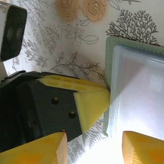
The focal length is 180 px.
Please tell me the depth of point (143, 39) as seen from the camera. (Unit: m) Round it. 0.12 meters.
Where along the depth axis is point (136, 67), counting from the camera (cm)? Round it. 12 centimeters.
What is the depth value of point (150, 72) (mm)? 113 millimeters.
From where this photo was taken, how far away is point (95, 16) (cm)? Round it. 15 centimeters.
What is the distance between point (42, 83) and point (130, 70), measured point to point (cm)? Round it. 7 centimeters.
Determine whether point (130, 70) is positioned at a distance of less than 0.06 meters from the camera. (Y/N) N.
